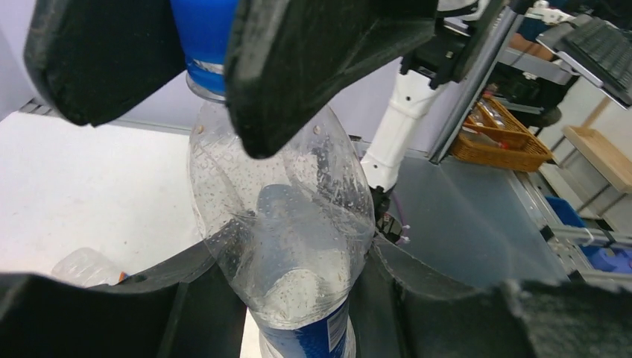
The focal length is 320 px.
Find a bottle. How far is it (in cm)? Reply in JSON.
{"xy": [284, 205], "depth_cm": 8.5}
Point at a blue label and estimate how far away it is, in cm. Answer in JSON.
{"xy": [317, 341], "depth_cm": 10.9}
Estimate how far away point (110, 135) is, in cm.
72.4
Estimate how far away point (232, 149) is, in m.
0.080
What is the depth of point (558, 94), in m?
1.256
